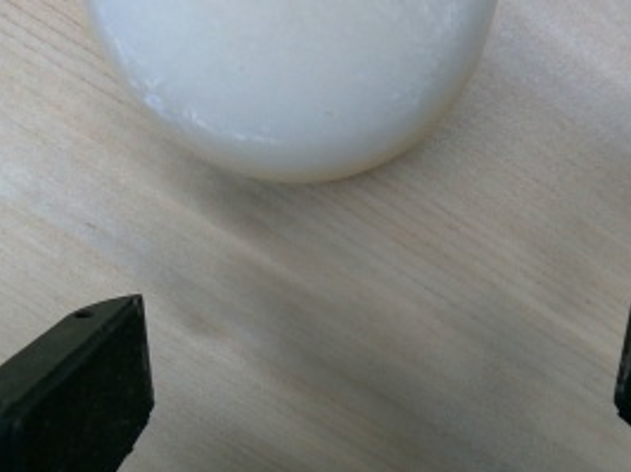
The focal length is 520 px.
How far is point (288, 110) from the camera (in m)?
0.076
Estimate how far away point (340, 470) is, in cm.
13.4
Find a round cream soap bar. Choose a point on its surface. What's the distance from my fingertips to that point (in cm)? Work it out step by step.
Where the fingertips would meet: pixel (379, 314), depth: about 11.2 cm
Round cream soap bar: pixel (295, 88), depth: about 7.6 cm
Forward = object depth - fingertip depth = 7.6 - 11.2 = -3.6 cm
Right of the fingertips: about -1.5 cm
Down from the fingertips: about -3.5 cm
Distance = sqrt(forward^2 + right^2 + down^2) = sqrt((-3.6)^2 + (-1.5)^2 + (-3.5)^2) = 5.2 cm
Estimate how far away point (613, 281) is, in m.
0.123
